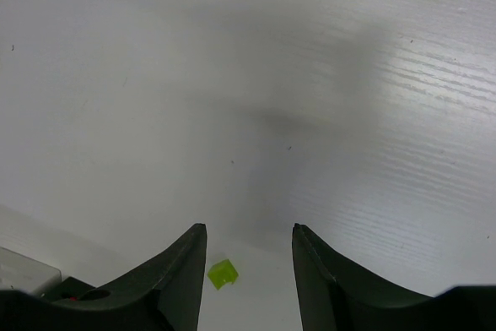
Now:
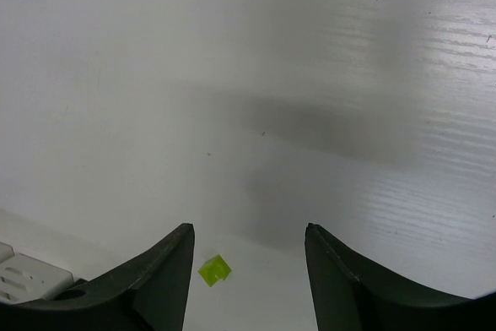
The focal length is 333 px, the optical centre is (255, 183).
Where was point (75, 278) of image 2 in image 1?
[64, 276]
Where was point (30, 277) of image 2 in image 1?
[15, 272]
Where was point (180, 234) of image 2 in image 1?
on the gripper
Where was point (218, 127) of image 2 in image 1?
[246, 136]
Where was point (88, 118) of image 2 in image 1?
[107, 114]
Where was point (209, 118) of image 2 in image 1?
[238, 127]
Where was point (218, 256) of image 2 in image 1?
[226, 260]
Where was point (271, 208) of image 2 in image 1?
[288, 217]
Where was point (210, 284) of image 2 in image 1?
[217, 288]
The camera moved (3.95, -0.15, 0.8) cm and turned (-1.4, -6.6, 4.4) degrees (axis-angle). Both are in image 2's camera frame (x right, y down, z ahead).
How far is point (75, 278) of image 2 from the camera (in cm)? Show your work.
In image 1: (64, 276)
Lens distortion: small
Without the rotation = (64, 276) rotated by (1.4, 6.6, -4.4) degrees = (120, 275)
Disparity in x = 120 − 75 = 45 px
Pixels from centre = 120 − 255 = -135 px
Depth = (focal length × move right − pixels from centre × move ahead) / disparity = (333 × 3.95 − (-135) × 0.8) / 45 = (1315.35 − (-108)) / 45 = 1423.35 / 45 = 31.6 cm
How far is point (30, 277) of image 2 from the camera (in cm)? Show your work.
In image 1: (15, 272)
Lens distortion: small
Without the rotation = (15, 272) rotated by (1.4, 6.6, -4.4) degrees = (77, 273)
Disparity in x = 77 − 30 = 47 px
Pixels from centre = 77 − 255 = -178 px
Depth = (focal length × move right − pixels from centre × move ahead) / disparity = (333 × 3.95 − (-178) × 0.8) / 47 = (1315.35 − (-142.4)) / 47 = 1457.75 / 47 = 31.0 cm
